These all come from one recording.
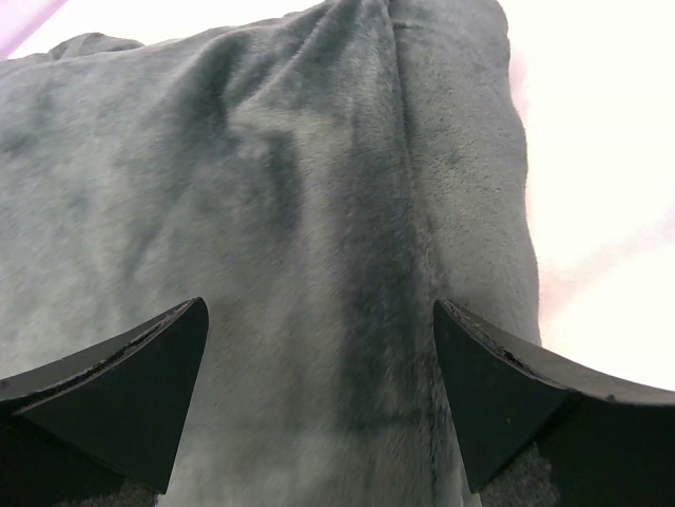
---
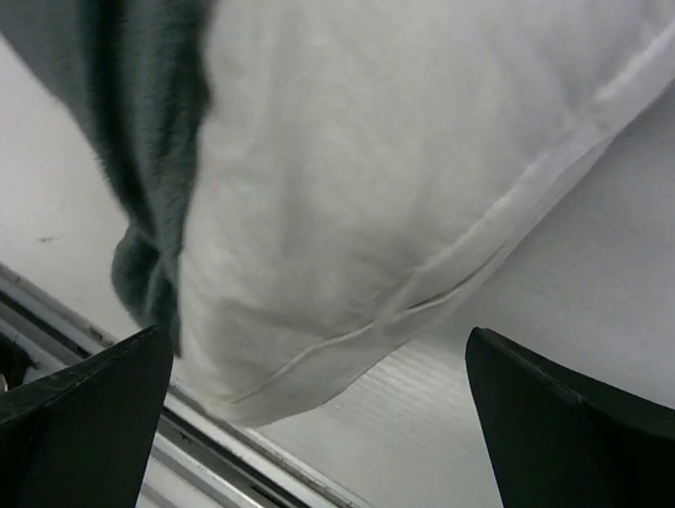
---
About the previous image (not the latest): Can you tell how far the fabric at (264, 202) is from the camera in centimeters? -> ~17.9 cm
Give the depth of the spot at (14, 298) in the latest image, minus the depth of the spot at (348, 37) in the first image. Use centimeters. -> 18.4 cm
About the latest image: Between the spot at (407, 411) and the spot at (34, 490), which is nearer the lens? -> the spot at (34, 490)
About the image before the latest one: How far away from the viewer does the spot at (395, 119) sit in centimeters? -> ~18.6 cm
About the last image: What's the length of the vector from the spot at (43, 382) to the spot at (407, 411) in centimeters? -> ~22.6 cm
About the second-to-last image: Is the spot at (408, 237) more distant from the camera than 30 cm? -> no
